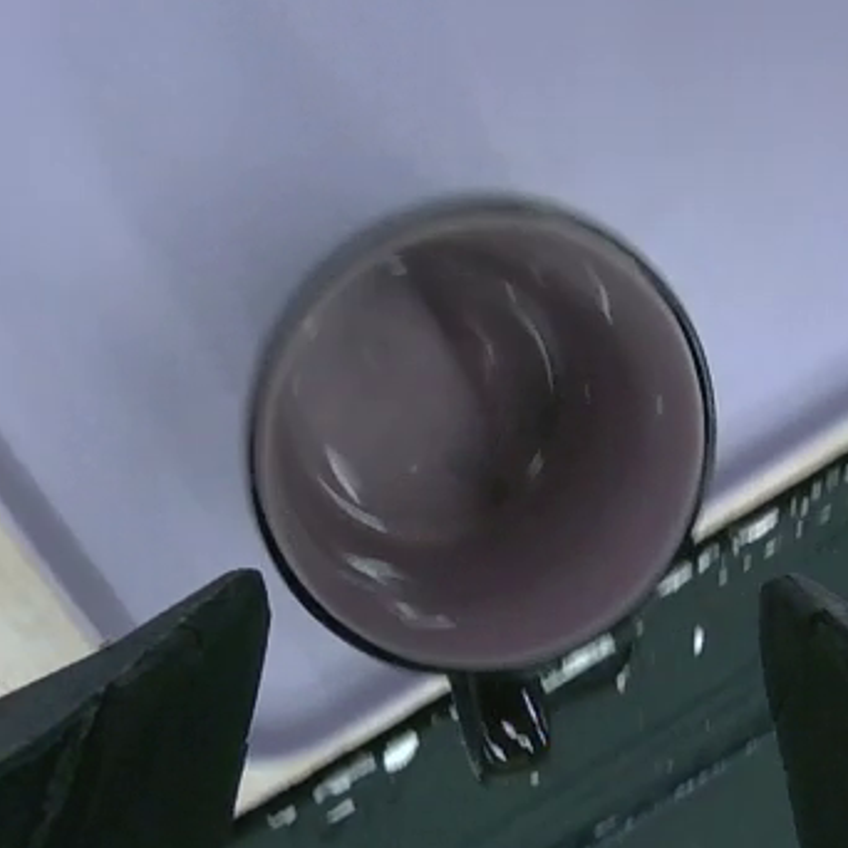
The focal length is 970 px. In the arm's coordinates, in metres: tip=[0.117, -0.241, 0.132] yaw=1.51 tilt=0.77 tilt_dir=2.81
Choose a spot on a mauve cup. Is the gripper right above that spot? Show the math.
Mauve cup: at (477, 432)
Going straight down, the gripper lands at: (417, 494)
Error right in the image: about 0.016 m
Error up in the image: about 0.016 m
Image right, in the arm's axes = (cos(yaw), sin(yaw)) = (cos(1.51), sin(1.51)) = (0.061, 0.998)
Image up, in the arm's axes = (-sin(yaw), cos(yaw)) = (-0.998, 0.061)
Move = error right * image right + error up * image up = 0.016 * (0.061, 0.998) + 0.016 * (-0.998, 0.061) = (-0.015, 0.017) m
Goal = tip + move = (0.117, -0.241) + (-0.015, 0.017) = (0.102, -0.224) m
Length of the move = sqrt((-0.015)^2 + 0.017^2) = 0.023 m
Lined up (within 0.02 m)? 0.023 >= 0.02, so no
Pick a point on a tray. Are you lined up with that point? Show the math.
Tray: at (202, 80)
Going straight down, the gripper lands at: (417, 494)
Error right in the image: about -0.050 m
Error up in the image: about 0.102 m
Image right, in the arm's axes = (cos(yaw), sin(yaw)) = (cos(1.51), sin(1.51)) = (0.061, 0.998)
Image up, in the arm's axes = (-sin(yaw), cos(yaw)) = (-0.998, 0.061)
Move = error right * image right + error up * image up = -0.050 * (0.061, 0.998) + 0.102 * (-0.998, 0.061) = (-0.105, -0.044) m
Goal = tip + move = (0.117, -0.241) + (-0.105, -0.044) = (0.012, -0.285) m
Length of the move = sqrt((-0.105)^2 + (-0.044)^2) = 0.114 m
Lined up (within 0.02 m)? 0.114 >= 0.02, so no
